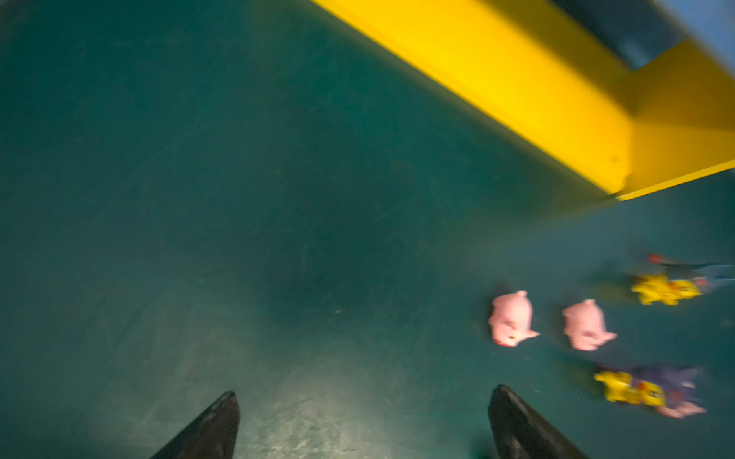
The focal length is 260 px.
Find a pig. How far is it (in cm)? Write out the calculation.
Position in the image: (509, 321)
Edge pixels: (490, 326), (531, 314)
Span in pixels = √((531 − 490)² + (326 − 314)²) = 43 px
True span ≈ 3.7 cm
Depth = focal length × true span ÷ span in pixels = 260 × 3.7 ÷ 43 = 22.4 cm
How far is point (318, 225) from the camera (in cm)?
21.1
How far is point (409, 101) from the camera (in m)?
0.259
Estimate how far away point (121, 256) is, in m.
0.169
